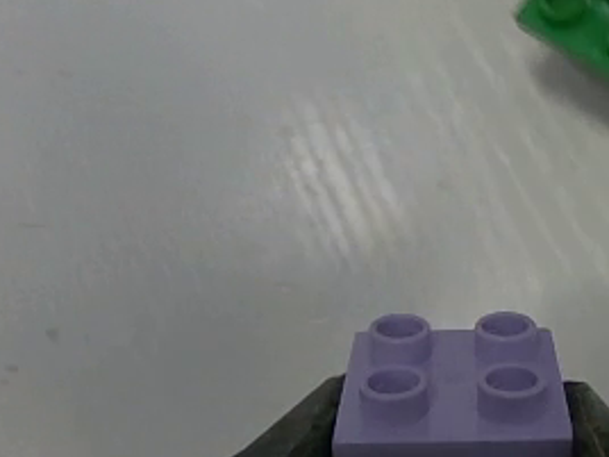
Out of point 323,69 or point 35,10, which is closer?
point 323,69

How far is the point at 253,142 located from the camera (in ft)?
0.769

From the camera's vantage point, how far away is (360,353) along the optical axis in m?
0.143

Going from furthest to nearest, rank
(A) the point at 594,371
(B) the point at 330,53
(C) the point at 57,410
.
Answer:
(C) the point at 57,410 > (B) the point at 330,53 > (A) the point at 594,371

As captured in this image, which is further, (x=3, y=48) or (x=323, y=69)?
(x=3, y=48)

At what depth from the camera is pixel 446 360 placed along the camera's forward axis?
0.138m

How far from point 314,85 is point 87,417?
0.346 ft

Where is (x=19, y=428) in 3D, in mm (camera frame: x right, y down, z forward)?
(-75, 54, 255)

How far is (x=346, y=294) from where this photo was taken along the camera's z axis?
0.222 m

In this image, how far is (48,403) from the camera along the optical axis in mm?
252

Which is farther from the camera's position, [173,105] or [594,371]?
[173,105]

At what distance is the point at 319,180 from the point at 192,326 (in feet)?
0.165

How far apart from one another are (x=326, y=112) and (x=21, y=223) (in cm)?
9.0

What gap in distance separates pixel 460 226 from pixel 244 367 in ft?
0.216

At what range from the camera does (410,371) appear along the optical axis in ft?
0.418

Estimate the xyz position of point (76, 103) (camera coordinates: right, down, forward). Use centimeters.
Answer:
(-5.9, -3.3, 25.5)

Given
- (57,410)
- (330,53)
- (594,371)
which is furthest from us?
(57,410)

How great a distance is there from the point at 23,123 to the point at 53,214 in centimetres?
2.6

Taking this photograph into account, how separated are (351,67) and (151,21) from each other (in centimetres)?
5.7

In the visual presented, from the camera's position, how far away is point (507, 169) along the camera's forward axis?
0.209m

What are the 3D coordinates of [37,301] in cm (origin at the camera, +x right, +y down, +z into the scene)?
(-7.0, 2.0, 25.6)

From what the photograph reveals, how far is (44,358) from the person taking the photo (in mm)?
254

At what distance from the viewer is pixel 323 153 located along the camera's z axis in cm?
22.7
